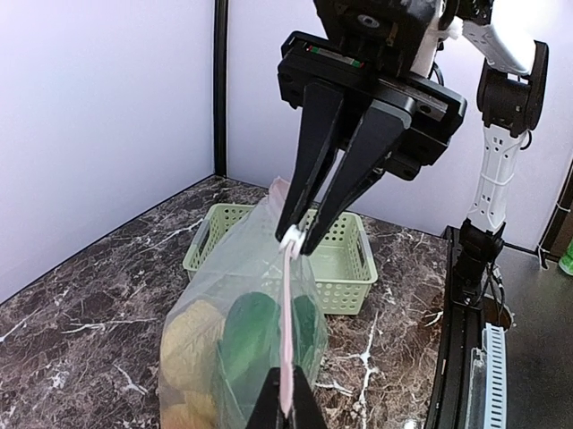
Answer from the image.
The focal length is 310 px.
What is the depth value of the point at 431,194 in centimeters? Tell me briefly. About 74.3 centimeters from the camera.
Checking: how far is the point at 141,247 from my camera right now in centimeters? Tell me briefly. Its depth is about 60.6 centimeters.
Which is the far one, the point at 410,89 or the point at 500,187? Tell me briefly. The point at 500,187 is the farther one.
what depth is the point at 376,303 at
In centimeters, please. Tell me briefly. The depth is 50.2 centimeters.
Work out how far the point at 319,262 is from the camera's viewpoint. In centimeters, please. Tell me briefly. Close to 59.6 centimeters.
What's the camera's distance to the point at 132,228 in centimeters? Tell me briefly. About 66.3 centimeters from the camera.
